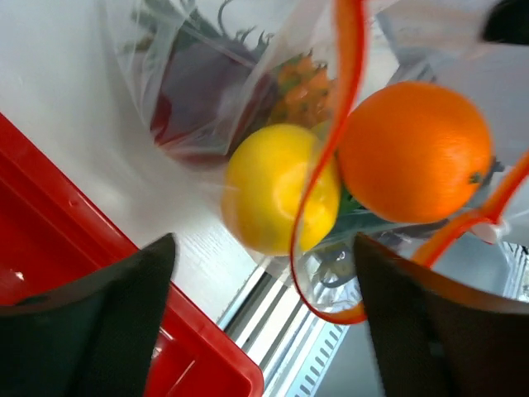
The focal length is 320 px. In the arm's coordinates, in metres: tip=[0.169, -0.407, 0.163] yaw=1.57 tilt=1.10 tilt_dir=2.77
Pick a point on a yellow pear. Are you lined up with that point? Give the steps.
Yellow pear: pixel (277, 190)
Spot straight below the gripper: (158, 232)
Gap right in the picture ≈ 0.012 m
Gap up in the picture ≈ 0.022 m
Picture right, in the arm's axes = (cos(yaw), sin(yaw)) = (cos(1.57), sin(1.57)) = (0.001, 1.000)
Picture up, in the arm's axes = (-sin(yaw), cos(yaw)) = (-1.000, 0.001)
Move = gap right × picture right + gap up × picture up = 0.012 × (0.001, 1.000) + 0.022 × (-1.000, 0.001) = (-0.022, 0.012) m
Target = tip + move = (0.169, -0.407) + (-0.022, 0.012) = (0.147, -0.395) m
Distance to move = √((-0.022)² + 0.012²) = 0.025 m
Lined up (within 0.02 m)? 0.025 ≥ 0.02, so no
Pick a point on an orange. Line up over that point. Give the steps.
Orange: pixel (413, 153)
Spot straight below the gripper: (158, 232)
Gap right in the picture ≈ 0.053 m
Gap up in the picture ≈ 0.036 m
Picture right, in the arm's axes = (cos(yaw), sin(yaw)) = (cos(1.57), sin(1.57)) = (0.001, 1.000)
Picture up, in the arm's axes = (-sin(yaw), cos(yaw)) = (-1.000, 0.001)
Move = gap right × picture right + gap up × picture up = 0.053 × (0.001, 1.000) + 0.036 × (-1.000, 0.001) = (-0.036, 0.053) m
Target = tip + move = (0.169, -0.407) + (-0.036, 0.053) = (0.133, -0.354) m
Distance to move = √((-0.036)² + 0.053²) = 0.064 m
Already lined up (within 0.02 m)? 0.064 ≥ 0.02, so no
